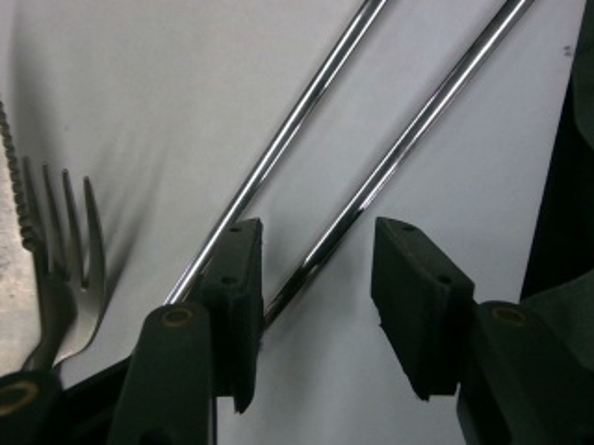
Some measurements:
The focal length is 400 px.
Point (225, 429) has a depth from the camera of 12.3cm.
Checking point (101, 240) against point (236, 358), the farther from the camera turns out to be point (101, 240).
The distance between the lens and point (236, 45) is 12.0cm.
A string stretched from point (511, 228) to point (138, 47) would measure 12.5cm.
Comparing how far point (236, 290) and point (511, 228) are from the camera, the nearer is point (236, 290).
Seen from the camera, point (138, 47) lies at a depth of 12.0cm.
